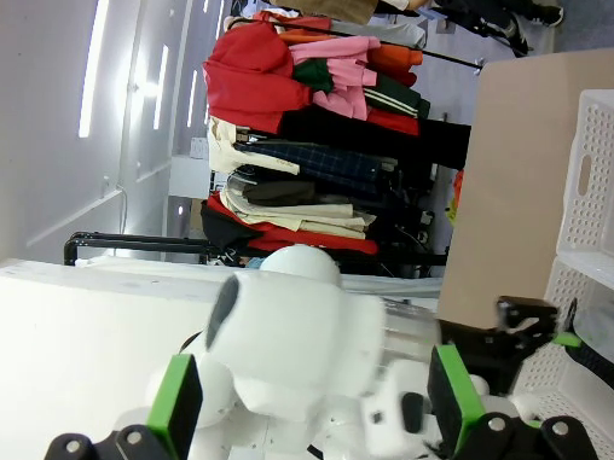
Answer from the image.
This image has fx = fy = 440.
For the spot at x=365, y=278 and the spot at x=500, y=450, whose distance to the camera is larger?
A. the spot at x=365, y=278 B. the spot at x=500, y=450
A. the spot at x=365, y=278
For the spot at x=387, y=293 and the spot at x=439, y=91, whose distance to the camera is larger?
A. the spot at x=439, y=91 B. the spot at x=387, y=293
A. the spot at x=439, y=91
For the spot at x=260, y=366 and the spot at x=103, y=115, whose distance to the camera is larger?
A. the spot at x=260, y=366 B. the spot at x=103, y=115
B. the spot at x=103, y=115
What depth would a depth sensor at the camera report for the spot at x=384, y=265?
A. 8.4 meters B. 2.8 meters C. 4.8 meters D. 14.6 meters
B. 2.8 meters
